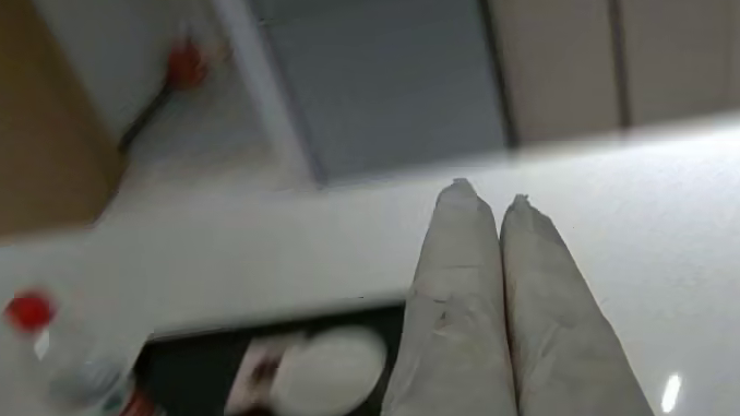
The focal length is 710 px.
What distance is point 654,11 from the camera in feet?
6.070

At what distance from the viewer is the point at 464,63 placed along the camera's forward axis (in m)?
1.978

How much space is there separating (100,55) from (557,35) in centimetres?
215.7

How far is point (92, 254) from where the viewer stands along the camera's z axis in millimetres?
1054

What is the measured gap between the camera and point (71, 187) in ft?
9.043

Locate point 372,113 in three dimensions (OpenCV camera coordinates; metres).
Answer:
(0.014, -0.275, 2.103)

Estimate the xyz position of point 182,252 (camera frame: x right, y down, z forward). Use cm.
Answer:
(-25.3, 6.3, 98.9)

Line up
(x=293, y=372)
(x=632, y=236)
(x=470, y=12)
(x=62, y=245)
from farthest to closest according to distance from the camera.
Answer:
(x=470, y=12)
(x=62, y=245)
(x=632, y=236)
(x=293, y=372)

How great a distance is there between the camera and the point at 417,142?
7.023 feet

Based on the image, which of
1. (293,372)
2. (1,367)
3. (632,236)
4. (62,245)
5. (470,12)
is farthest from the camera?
(470,12)

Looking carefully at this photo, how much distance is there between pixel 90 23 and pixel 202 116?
0.592m

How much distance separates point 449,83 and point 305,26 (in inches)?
16.66

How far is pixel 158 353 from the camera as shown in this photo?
805 millimetres

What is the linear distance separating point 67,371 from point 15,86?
7.663 feet

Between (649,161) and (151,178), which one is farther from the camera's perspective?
(151,178)

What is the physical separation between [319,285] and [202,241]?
0.790 ft

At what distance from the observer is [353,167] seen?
2.217 metres

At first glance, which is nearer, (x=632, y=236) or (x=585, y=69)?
(x=632, y=236)

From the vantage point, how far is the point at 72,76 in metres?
2.906

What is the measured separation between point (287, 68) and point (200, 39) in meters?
2.054

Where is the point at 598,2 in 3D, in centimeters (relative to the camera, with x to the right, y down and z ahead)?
(60.7, -54.2, 185.9)

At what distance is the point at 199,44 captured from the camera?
12.920 feet
